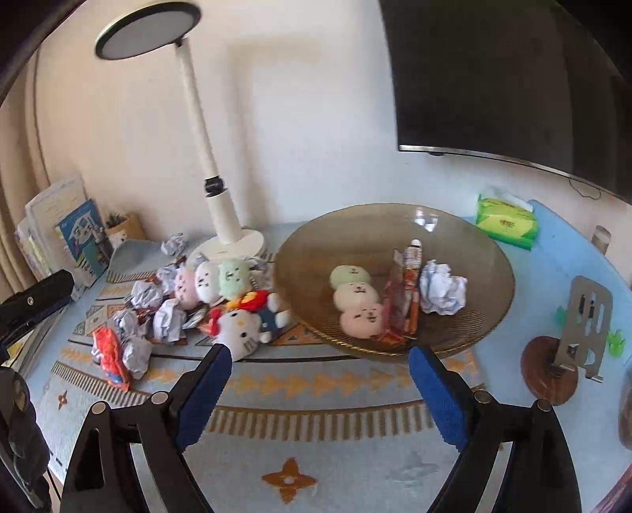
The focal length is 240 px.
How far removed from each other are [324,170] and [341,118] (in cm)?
10.7

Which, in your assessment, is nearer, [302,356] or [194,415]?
[194,415]

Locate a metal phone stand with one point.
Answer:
(585, 320)

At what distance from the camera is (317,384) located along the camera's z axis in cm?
22.1

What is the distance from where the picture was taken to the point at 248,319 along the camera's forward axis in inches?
9.94

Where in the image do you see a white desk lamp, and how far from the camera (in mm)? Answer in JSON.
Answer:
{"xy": [221, 221], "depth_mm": 412}

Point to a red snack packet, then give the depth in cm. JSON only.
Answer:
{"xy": [394, 301], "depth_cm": 23.9}

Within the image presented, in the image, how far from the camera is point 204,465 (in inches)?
6.12

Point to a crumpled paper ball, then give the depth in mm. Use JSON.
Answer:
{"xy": [441, 288], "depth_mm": 240}

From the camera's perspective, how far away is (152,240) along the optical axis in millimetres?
526

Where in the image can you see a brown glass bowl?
[308,245]

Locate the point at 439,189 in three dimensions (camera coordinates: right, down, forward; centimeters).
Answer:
(24.7, -18.5, 43.0)

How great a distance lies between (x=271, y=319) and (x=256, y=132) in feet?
1.13

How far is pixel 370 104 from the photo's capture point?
0.34 meters

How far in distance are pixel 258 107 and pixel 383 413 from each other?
0.49 metres

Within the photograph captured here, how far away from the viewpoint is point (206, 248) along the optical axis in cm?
44.2

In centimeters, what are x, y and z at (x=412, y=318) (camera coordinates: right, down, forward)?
(9.4, 3.9, 22.9)

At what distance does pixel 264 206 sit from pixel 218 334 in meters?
0.32

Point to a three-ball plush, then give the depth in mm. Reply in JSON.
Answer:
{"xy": [358, 298], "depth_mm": 258}

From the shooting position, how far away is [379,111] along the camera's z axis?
347 millimetres

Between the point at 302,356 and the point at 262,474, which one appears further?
the point at 302,356

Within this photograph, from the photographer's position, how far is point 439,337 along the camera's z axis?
0.757 feet

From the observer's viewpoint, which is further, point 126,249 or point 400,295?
point 126,249
